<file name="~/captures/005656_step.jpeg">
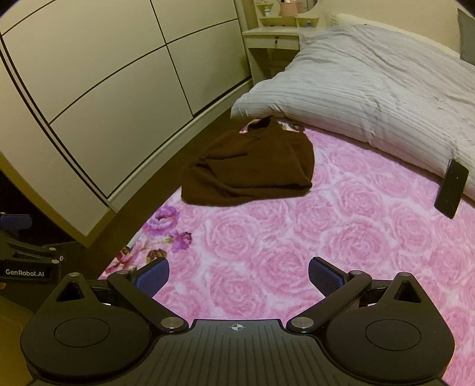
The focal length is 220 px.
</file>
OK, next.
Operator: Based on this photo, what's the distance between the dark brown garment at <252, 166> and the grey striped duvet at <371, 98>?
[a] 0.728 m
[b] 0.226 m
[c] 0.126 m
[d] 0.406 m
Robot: d
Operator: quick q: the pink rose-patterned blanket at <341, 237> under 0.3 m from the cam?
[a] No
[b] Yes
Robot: a
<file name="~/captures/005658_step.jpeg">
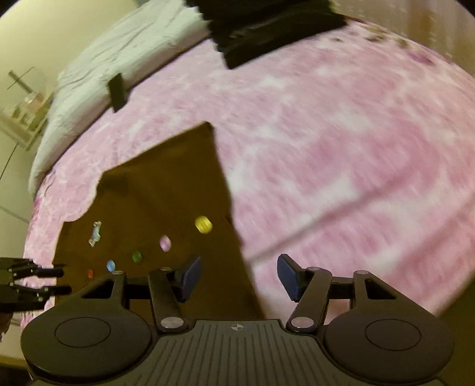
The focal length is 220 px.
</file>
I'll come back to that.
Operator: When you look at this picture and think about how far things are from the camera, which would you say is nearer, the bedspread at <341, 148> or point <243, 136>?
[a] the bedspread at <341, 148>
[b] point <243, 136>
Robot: a
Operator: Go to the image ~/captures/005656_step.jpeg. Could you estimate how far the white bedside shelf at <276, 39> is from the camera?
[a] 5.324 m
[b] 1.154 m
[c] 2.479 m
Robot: b
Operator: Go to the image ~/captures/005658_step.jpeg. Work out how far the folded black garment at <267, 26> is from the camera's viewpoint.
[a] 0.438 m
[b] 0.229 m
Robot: a
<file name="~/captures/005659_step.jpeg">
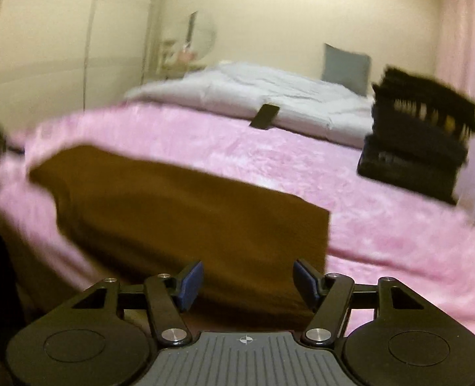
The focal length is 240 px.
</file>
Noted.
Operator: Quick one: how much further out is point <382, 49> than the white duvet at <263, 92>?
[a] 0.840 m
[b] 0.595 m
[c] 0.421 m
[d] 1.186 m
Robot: c
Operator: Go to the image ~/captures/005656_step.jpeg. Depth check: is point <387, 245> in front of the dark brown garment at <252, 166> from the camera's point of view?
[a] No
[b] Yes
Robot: b
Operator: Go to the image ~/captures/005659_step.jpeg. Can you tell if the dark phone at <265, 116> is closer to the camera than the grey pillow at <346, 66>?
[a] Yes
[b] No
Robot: a
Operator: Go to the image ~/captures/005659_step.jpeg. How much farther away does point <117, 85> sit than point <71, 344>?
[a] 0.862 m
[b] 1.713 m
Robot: b
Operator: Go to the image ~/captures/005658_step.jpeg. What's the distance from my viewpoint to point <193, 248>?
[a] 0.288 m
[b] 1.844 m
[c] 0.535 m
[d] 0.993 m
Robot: a
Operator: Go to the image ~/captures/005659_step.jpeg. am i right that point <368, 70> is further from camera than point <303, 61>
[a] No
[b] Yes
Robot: a
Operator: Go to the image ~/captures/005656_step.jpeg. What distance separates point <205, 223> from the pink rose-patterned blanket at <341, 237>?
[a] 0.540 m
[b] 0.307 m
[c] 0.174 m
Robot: b
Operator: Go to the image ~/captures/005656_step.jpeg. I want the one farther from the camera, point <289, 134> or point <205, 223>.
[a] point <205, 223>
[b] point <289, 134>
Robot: b
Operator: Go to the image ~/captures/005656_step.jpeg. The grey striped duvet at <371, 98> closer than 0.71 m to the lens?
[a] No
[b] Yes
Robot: b
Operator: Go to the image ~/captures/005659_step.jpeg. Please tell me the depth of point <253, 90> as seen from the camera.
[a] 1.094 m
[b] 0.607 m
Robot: a
